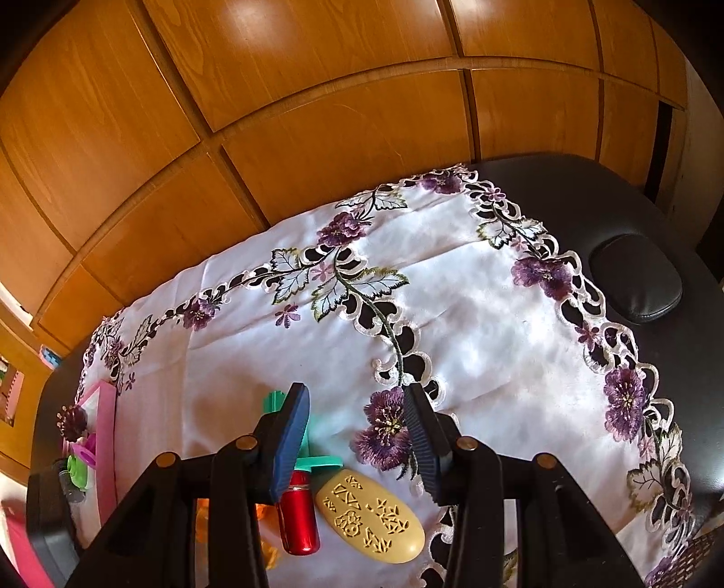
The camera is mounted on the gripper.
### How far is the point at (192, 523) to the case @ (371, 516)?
11.3 cm

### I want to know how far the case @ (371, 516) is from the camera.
13.0 cm

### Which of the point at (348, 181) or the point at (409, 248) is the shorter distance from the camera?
the point at (409, 248)

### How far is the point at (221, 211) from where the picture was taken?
39.3 cm

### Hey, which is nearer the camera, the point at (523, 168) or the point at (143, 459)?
the point at (143, 459)

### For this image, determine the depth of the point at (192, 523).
5.0 cm

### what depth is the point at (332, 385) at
21.8 cm

